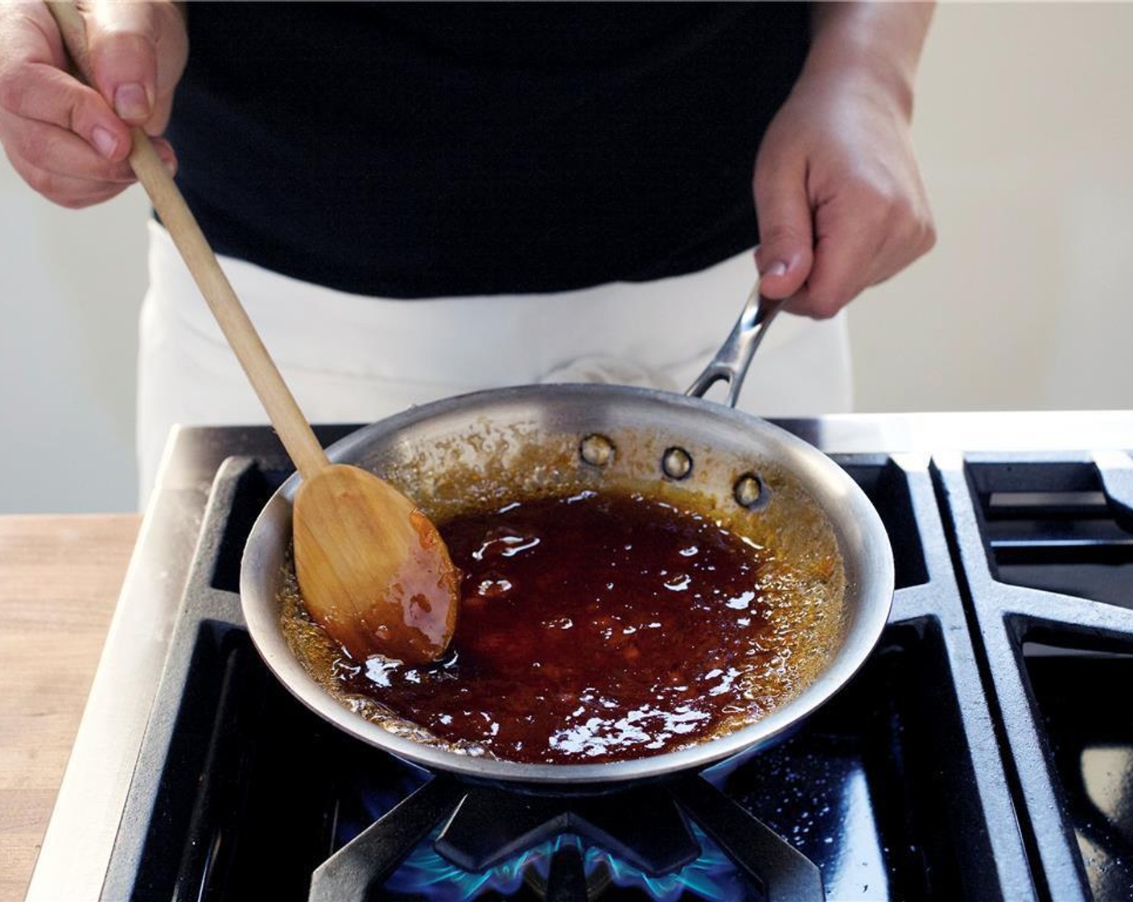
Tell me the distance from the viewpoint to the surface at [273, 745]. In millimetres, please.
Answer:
750 mm
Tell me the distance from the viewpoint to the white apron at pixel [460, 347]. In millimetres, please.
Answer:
970 mm
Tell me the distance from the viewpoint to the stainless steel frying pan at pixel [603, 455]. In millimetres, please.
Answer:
833 mm
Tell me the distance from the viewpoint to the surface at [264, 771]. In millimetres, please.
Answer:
738 mm
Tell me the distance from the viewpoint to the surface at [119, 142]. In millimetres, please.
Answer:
785 mm
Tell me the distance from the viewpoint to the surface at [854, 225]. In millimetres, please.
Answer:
892 mm
